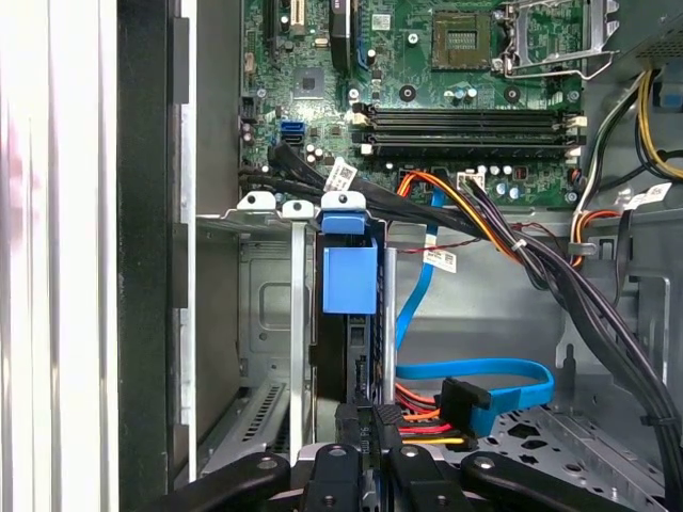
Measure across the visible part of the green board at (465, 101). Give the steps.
Physical size: about 23.4 cm
Endpoints: (256, 98), (579, 104)
Size in the image = sqrt((579 - 256)^2 + (104 - 98)^2) = 323 px
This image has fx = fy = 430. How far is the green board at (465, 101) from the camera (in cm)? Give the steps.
Distance = focal length * physical size / size in the image = 430 * 23.4 / 323 = 31.2 cm
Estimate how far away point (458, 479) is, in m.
0.105
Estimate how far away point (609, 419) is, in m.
0.273
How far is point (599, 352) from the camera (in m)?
0.204
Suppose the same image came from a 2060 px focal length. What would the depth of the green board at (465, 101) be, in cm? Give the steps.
Distance = focal length * physical size / size in the image = 2060 * 23.4 / 323 = 149.2 cm
